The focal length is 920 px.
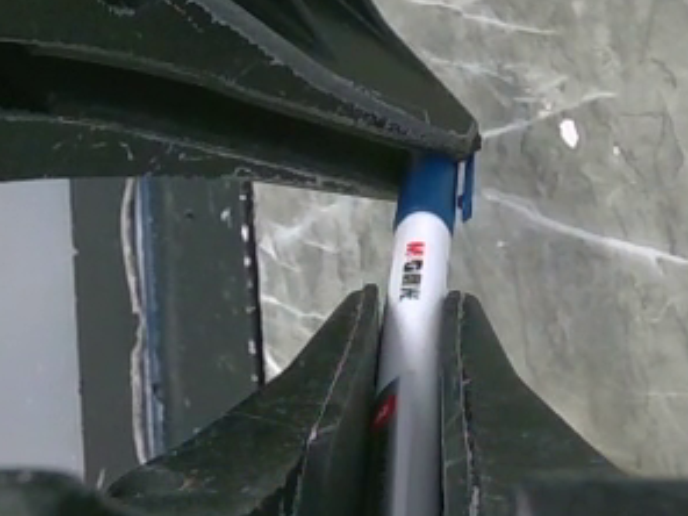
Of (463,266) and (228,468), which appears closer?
(228,468)

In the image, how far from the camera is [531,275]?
0.832 feet

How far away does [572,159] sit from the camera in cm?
24.3

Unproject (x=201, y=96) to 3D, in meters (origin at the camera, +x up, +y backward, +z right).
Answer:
(0.028, -0.158, -0.024)

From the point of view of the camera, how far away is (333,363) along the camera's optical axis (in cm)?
11.5

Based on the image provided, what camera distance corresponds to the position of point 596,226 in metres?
0.238

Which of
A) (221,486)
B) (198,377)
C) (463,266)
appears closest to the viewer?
(221,486)

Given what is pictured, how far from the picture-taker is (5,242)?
18.32 inches

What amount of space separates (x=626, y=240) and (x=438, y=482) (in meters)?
0.137

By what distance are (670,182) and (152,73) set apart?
0.139 meters

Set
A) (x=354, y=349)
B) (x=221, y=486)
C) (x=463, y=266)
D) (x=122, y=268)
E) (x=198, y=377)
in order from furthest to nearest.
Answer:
1. (x=122, y=268)
2. (x=198, y=377)
3. (x=463, y=266)
4. (x=354, y=349)
5. (x=221, y=486)

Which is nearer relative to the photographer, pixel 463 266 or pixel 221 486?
pixel 221 486

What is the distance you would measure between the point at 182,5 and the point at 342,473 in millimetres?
69

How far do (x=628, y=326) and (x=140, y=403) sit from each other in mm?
219

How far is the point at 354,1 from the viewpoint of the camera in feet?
0.572

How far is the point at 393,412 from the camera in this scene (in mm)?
122

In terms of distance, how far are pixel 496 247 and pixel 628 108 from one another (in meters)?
0.056

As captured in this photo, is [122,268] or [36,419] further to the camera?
[36,419]

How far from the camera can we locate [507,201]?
25.8 cm

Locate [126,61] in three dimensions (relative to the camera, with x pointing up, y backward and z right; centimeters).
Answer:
(2.8, -13.3, -3.1)

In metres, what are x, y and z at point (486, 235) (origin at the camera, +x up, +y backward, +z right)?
(0.007, -0.264, 0.042)

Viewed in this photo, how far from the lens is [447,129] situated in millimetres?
172
